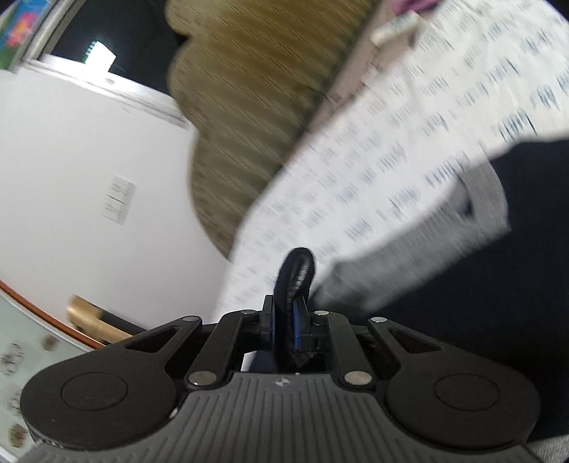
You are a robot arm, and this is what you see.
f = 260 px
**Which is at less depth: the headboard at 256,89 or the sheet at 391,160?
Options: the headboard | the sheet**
the sheet

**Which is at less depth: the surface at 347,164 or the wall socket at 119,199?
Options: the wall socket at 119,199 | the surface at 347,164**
the surface at 347,164

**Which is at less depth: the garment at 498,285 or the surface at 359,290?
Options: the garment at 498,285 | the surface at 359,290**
the garment at 498,285

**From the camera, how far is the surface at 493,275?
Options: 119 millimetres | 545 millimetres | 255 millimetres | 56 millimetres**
119 millimetres

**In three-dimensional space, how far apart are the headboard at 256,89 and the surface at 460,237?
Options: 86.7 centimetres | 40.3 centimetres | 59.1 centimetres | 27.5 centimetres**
86.7 centimetres

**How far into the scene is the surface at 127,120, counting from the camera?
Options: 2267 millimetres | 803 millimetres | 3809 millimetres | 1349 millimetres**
803 millimetres

